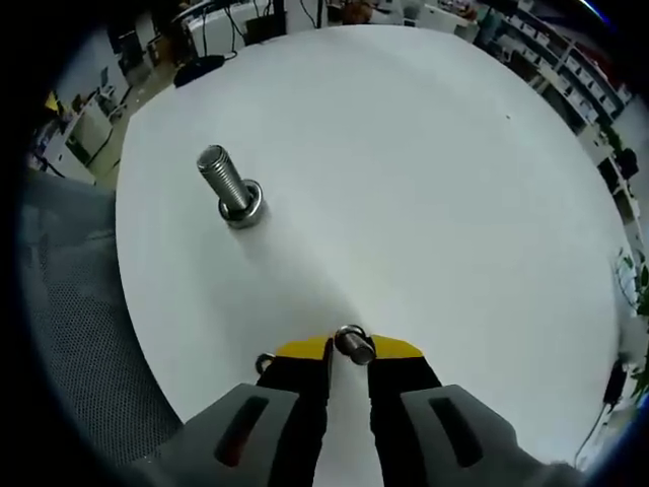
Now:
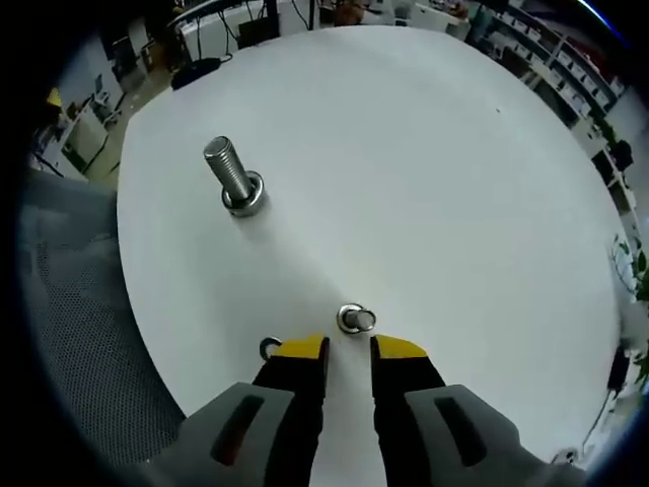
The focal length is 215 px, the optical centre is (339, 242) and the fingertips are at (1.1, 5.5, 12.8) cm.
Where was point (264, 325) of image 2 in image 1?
[261, 335]
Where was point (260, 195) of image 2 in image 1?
[259, 205]
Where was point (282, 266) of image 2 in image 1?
[282, 278]
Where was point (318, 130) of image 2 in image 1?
[322, 134]
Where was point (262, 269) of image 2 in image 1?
[261, 281]
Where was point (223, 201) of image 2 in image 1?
[220, 212]
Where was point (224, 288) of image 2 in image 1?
[222, 298]
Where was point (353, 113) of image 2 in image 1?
[359, 116]
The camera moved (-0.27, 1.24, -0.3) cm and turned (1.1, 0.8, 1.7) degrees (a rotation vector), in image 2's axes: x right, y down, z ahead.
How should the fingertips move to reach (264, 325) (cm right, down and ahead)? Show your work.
Match in image 1: (261, 335)
Lens distortion: too large to triangulate
Depth ~ 13.6 cm
Right of the camera ~ -5.3 cm
Down from the camera ~ 5.8 cm
Offset = (right, down, depth) - fingertips = (-5.3, 5.8, 13.6) - (1.1, 5.5, 12.8) = (-6.4, 0.3, 0.8) cm
Between the fingers? no
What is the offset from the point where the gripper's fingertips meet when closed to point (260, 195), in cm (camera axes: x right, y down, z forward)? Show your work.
Match in image 1: (259, 205)
Lens distortion: small
Corrected for the turn = (259, 205) rotated by (-1.1, -0.8, -1.7) degrees = (255, 211)
Parallax in y = 211 - 195 = 16 px
Pixels from centre = 211 - 242 = -31 px
Depth = (focal length * move down - pixels from centre * move ahead) / parallax = (215 * 1.24 - (-31) * (-0.3)) / 16 = (266.6 - 9.3) / 16 = 257.3 / 16 = 16.1 cm
Right of the camera ~ -6.3 cm
Down from the camera ~ -3.8 cm
Offset = (right, down, depth) - fingertips = (-6.3, -3.8, 16.1) - (1.1, 5.5, 12.8) = (-7.4, -9.3, 3.3) cm
Between the fingers? no
